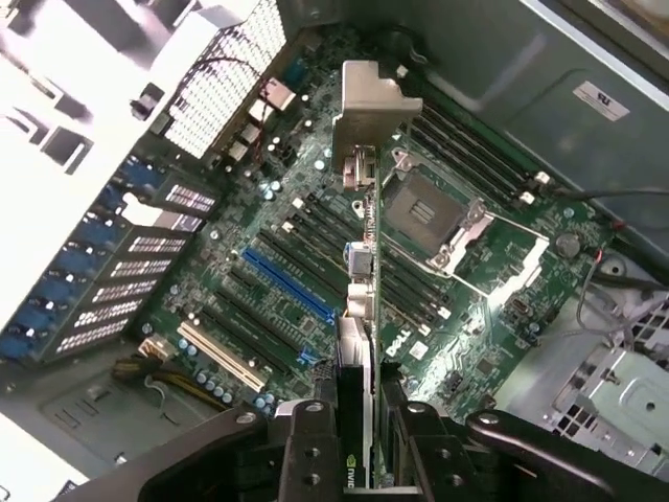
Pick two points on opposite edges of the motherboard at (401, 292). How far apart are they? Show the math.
Actual size ≈ 30.2 cm
Edges: (212, 164), (513, 369)
Size in the image = sqrt((513 - 212)^2 + (369 - 164)^2) = 364 px
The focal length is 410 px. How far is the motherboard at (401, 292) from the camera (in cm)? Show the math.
Distance from the camera = focal length * actual size / size in the image = 410 * 30.2 / 364 = 34.0 cm
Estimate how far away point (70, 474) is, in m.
0.210
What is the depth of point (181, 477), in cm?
8.1
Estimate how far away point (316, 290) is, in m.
0.349
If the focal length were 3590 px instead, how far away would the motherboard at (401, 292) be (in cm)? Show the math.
Distance from the camera = focal length * actual size / size in the image = 3590 * 30.2 / 364 = 297.9 cm
